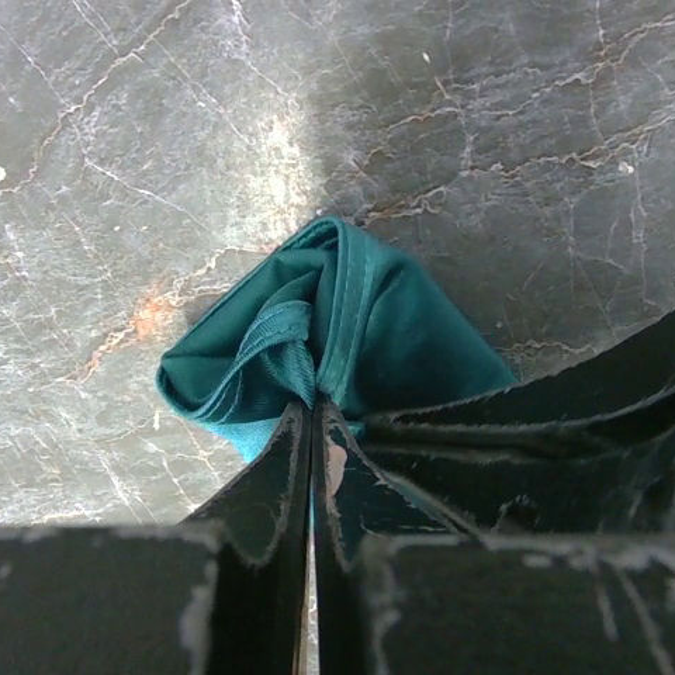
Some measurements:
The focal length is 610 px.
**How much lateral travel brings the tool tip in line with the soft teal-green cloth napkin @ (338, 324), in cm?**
Right by 0.6 centimetres.

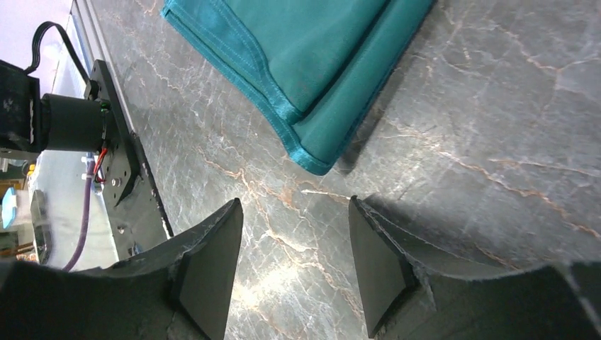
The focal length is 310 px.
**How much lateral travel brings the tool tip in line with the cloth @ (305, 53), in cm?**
Right by 0.5 centimetres.

